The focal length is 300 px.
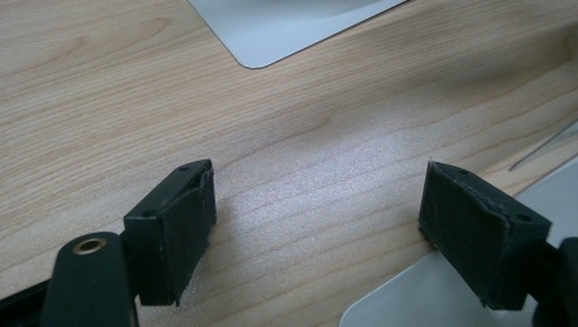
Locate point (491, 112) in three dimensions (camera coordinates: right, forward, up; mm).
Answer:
(88, 127, 22)

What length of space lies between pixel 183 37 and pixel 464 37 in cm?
14.4

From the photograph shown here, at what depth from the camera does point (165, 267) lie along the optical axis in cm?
6.5

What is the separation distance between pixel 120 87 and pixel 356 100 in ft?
0.349

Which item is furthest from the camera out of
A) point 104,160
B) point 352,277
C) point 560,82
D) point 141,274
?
point 560,82

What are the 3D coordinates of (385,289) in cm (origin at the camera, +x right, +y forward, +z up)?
(3.0, 9.3, -4.0)

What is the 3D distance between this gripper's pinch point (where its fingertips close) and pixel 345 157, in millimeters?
16

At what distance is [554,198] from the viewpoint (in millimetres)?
108

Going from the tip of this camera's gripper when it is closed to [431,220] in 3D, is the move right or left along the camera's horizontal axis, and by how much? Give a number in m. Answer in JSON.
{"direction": "right", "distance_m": 0.032}

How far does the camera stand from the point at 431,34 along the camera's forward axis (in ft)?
0.497

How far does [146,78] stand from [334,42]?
0.303ft

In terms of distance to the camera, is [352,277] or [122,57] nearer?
[352,277]

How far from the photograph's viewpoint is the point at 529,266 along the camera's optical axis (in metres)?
0.061

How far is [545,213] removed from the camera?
10.5 cm

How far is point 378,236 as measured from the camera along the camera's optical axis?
0.101 metres

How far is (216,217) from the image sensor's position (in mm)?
103

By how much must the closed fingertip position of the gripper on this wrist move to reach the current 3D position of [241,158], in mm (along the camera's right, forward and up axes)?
(-28, 2, 9)

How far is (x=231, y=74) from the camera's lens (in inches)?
5.42

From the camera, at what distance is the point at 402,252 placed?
9.9cm

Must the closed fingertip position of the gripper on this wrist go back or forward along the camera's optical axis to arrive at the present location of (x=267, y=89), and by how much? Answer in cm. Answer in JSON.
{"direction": "forward", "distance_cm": 2.0}

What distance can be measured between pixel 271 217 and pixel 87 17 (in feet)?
0.498

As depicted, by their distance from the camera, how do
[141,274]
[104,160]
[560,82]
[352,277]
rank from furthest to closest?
[560,82]
[104,160]
[352,277]
[141,274]

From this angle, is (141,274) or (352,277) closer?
(141,274)

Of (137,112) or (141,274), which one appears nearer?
(141,274)

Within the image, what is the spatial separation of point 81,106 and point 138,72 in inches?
1.13

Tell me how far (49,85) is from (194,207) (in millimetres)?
112

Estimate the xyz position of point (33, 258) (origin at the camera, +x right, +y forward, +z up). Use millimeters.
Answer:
(-85, 98, -31)
